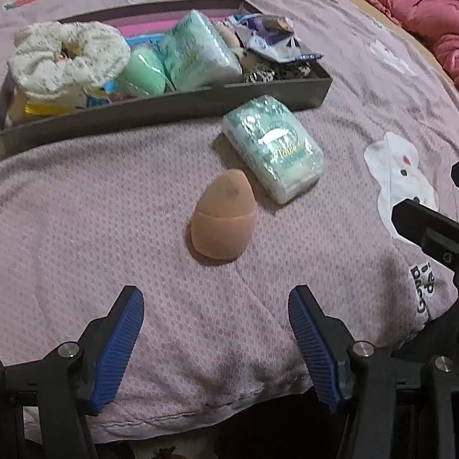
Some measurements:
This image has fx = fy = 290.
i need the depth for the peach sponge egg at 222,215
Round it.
about 17 cm
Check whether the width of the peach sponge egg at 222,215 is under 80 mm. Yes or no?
yes
